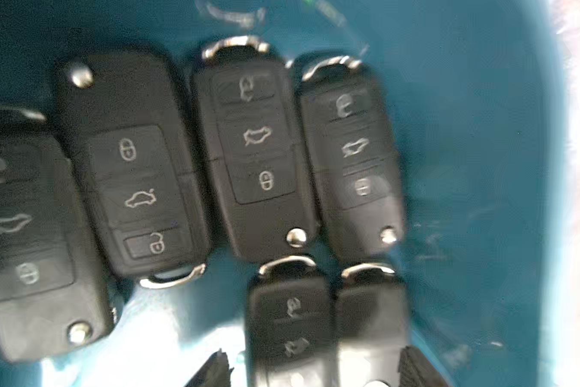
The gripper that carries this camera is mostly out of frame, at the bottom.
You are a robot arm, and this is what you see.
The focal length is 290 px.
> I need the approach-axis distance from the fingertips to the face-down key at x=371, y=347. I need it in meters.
0.011 m.
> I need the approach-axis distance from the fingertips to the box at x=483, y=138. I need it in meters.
0.015 m.
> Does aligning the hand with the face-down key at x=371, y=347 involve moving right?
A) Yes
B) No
A
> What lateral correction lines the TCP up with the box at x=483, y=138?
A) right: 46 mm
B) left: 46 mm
A
